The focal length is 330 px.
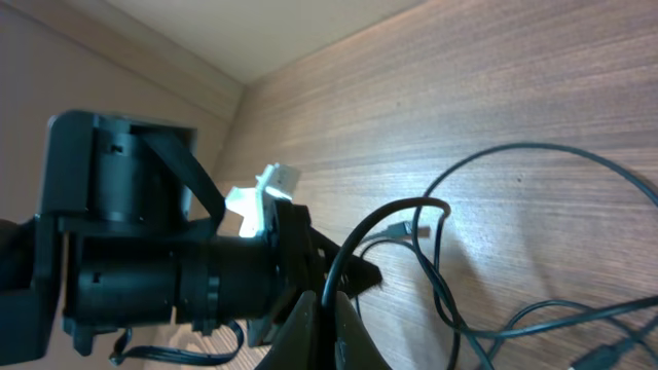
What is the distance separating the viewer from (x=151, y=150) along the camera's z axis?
17.5 cm

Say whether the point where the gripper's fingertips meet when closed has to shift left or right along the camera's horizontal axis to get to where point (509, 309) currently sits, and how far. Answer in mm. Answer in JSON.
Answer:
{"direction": "right", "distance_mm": 141}

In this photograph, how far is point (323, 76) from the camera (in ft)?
1.940

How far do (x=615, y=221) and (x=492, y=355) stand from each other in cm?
12.8

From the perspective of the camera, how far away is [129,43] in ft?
2.420

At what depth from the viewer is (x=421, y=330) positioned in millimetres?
300

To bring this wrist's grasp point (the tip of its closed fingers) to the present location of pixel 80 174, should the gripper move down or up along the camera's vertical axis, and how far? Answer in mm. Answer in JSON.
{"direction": "up", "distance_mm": 40}

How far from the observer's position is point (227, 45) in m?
0.731

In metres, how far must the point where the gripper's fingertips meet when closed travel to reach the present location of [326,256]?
0.160

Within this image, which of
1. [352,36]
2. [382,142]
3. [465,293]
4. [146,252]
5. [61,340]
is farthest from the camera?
[61,340]

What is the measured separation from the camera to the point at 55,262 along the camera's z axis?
16.2 cm

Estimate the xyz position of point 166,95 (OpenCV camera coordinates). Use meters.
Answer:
(-0.379, -0.212, 0.788)

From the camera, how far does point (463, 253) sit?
29.5cm

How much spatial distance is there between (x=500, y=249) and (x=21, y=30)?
88.5 cm

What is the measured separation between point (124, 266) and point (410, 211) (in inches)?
10.38

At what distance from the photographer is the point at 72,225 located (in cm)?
16.7

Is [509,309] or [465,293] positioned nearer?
[509,309]

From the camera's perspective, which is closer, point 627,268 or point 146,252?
point 146,252

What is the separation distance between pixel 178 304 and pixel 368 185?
0.888 feet

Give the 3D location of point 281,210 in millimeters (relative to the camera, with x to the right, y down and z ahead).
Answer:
(-29, 17, 219)

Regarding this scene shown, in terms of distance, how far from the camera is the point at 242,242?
0.219 m

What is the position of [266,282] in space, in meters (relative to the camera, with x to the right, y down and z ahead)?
(-0.037, 0.062, 0.209)

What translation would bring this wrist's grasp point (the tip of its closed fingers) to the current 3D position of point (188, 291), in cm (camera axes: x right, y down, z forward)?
(-7.9, 2.7, 9.7)

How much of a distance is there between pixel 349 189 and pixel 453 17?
0.245 m

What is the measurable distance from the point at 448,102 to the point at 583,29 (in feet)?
0.412

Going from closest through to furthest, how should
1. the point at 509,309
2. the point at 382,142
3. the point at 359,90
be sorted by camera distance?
the point at 509,309 < the point at 382,142 < the point at 359,90

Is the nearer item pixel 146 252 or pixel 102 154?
pixel 102 154
